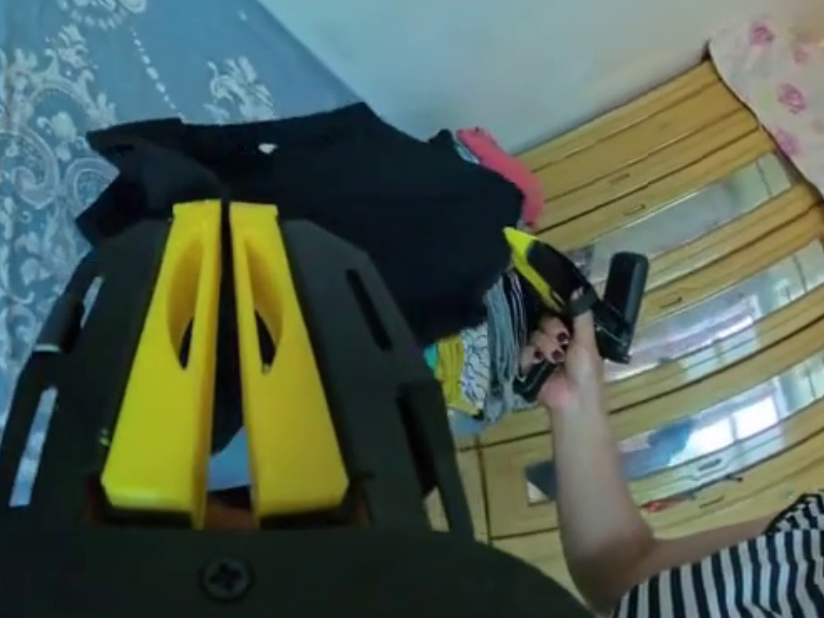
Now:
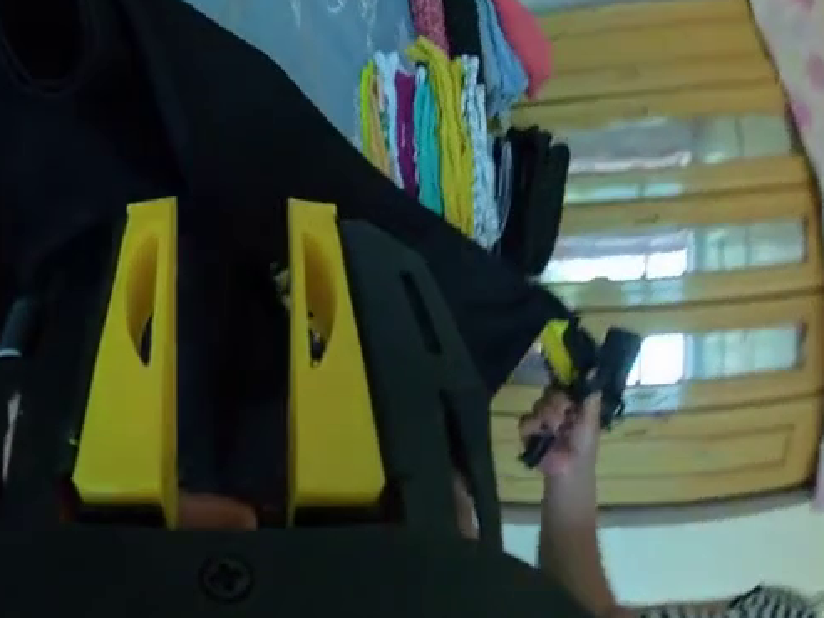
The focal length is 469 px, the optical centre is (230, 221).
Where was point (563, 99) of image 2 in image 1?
[563, 221]
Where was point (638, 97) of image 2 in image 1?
[633, 199]
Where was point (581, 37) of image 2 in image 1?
[571, 160]
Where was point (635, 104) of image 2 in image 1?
[631, 206]
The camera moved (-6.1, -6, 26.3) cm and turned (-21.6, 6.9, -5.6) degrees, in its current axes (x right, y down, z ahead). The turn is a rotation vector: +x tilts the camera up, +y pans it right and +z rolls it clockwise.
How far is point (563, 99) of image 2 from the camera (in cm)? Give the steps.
In image 1: (563, 221)
Lens distortion: too large to triangulate
Depth by eye ~ 168.6 cm
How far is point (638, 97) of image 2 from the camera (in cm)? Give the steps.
In image 1: (633, 199)
Lens distortion: too large to triangulate
Depth by eye ~ 150.1 cm
